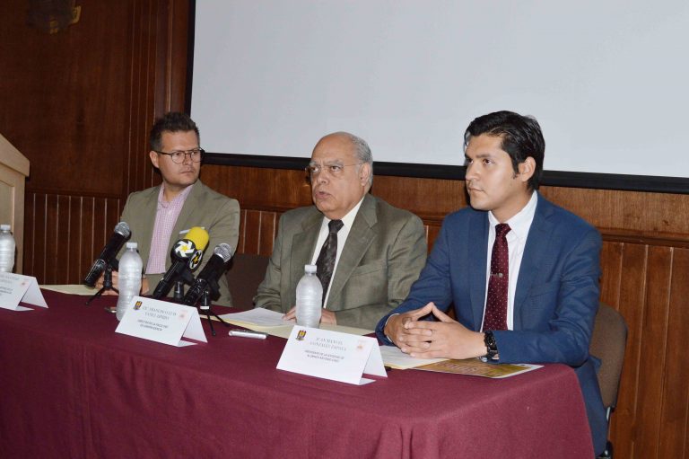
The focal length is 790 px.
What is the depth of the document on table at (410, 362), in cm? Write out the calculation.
Edge pixels: (380, 346), (443, 361)
Actual span ≈ 17.6 cm
Span in the image = √((443 − 380)² + (361 − 346)²) = 65 px
Distance = focal length × actual span / span in the image = 790 × 17.6 / 65 = 213.9 cm
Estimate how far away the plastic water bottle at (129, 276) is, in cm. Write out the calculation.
Edge pixels: (127, 243), (123, 317)
Actual span ≈ 25.1 cm
Span in the image = √((127 − 123)² + (317 − 243)²) = 74 px
Distance = focal length × actual span / span in the image = 790 × 25.1 / 74 = 268.0 cm
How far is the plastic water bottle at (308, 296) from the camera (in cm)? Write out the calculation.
Edge pixels: (310, 264), (307, 327)
Actual span ≈ 19.3 cm
Span in the image = √((310 − 307)² + (327 − 264)²) = 63 px
Distance = focal length × actual span / span in the image = 790 × 19.3 / 63 = 242.0 cm
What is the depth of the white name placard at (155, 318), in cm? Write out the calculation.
Edge pixels: (119, 322), (207, 341)
Actual span ≈ 26.4 cm
Span in the image = √((207 − 119)² + (341 − 322)²) = 90 px
Distance = focal length × actual span / span in the image = 790 × 26.4 / 90 = 231.7 cm
